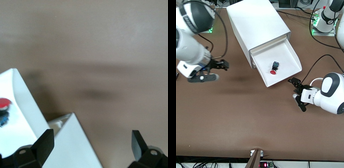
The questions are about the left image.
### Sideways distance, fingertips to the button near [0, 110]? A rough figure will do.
Left: 26 centimetres

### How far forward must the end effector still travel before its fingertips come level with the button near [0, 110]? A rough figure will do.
19 centimetres

